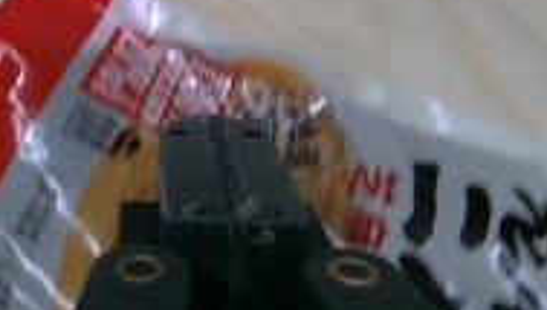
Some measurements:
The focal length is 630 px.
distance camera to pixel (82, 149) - 0.112 m
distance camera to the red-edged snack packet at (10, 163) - 0.123 m
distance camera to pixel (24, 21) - 0.132 m
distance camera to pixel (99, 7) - 0.133 m
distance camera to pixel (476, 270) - 0.140 m
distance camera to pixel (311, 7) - 0.152 m
